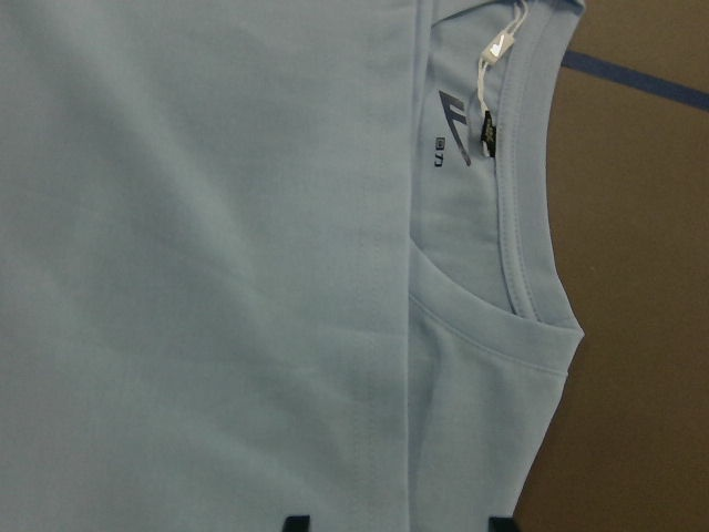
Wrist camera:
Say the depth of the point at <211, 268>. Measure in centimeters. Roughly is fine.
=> About 20 centimeters
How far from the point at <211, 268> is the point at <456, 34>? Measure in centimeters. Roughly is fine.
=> About 16 centimeters
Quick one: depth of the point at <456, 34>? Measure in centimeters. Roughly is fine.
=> About 24 centimeters
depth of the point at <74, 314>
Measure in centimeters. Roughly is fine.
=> About 18 centimeters
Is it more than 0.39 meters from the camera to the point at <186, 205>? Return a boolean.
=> False
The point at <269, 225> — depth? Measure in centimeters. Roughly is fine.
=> About 20 centimeters
